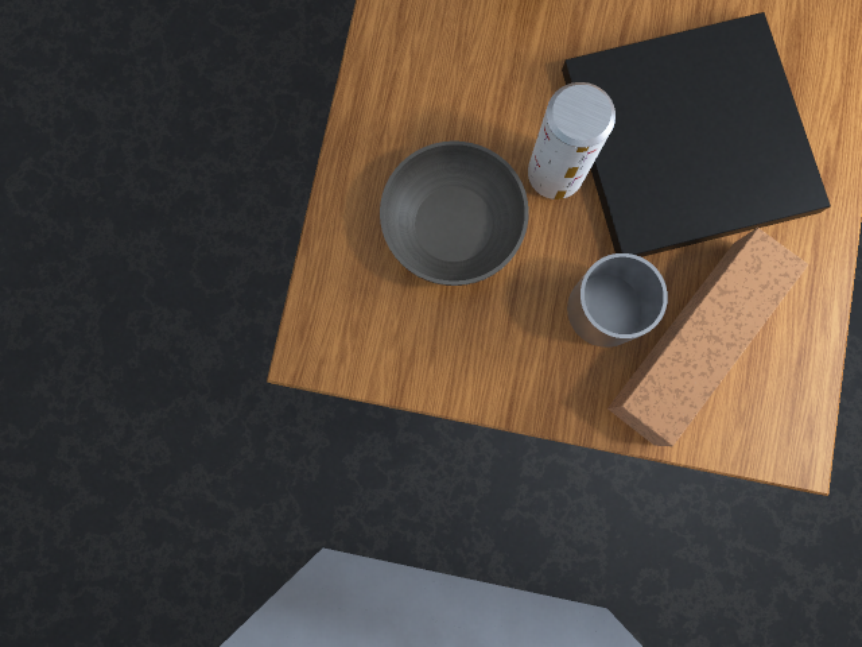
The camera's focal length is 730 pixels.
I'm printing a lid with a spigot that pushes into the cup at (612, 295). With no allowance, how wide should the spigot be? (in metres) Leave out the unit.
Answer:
0.07
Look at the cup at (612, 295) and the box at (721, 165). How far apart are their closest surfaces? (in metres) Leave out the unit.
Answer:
0.01
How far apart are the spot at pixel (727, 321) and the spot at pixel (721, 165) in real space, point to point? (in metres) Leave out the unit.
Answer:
0.15
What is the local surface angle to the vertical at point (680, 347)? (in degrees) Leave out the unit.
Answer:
90
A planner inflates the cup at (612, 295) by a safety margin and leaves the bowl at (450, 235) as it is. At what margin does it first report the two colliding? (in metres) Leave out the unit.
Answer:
0.06
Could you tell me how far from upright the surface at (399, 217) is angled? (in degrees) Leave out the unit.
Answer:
45
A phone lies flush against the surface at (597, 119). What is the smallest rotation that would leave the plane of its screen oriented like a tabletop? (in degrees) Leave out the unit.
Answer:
0
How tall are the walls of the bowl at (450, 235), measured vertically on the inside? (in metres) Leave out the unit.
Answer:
0.04
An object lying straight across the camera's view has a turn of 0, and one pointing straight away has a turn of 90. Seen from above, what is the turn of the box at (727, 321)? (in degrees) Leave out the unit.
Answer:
51
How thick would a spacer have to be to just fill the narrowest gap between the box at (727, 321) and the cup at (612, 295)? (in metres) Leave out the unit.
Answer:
0.02
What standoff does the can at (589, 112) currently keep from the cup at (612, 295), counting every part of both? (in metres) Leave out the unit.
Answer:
0.07
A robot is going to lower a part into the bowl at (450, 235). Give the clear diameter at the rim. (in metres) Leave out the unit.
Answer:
0.12
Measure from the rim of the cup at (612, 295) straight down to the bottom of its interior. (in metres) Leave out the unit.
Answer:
0.07
